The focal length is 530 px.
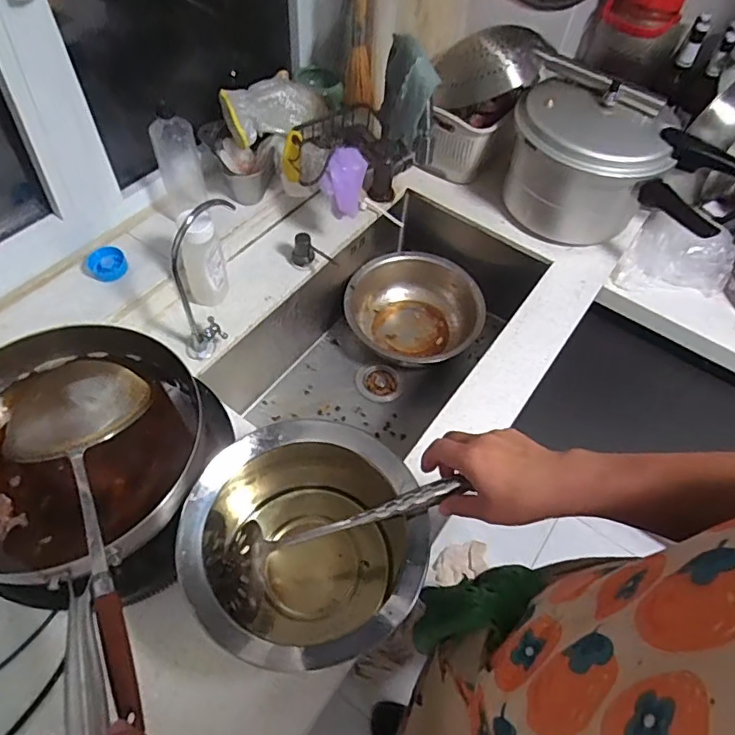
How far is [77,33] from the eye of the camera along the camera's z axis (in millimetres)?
1192

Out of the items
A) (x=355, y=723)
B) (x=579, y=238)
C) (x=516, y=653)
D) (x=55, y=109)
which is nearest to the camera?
(x=516, y=653)

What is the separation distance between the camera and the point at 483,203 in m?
1.122

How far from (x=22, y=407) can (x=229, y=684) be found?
1.342 ft

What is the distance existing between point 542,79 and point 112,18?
0.923 m

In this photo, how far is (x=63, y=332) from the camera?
0.668m

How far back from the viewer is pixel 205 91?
1093mm

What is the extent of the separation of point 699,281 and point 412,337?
1.938 feet

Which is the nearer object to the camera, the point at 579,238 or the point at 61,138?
the point at 61,138

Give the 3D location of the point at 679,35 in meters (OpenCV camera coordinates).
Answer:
(0.661, -0.702, 1.122)

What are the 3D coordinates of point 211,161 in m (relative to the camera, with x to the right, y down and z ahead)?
(-0.283, -0.375, 0.963)

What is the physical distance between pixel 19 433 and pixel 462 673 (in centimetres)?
52.3

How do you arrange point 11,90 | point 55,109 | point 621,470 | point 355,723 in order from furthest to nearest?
1. point 355,723
2. point 55,109
3. point 11,90
4. point 621,470

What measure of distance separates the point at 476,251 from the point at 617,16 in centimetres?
55.3

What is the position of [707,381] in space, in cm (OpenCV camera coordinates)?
(72.1, 3.0, 112.4)

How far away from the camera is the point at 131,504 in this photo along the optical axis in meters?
0.619

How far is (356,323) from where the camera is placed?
3.839ft

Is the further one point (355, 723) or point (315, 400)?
point (355, 723)

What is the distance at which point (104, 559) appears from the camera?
0.508m

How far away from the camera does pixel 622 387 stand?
3.756ft

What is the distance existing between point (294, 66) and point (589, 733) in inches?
47.31

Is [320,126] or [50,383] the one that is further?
[320,126]

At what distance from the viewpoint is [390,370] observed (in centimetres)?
113.9
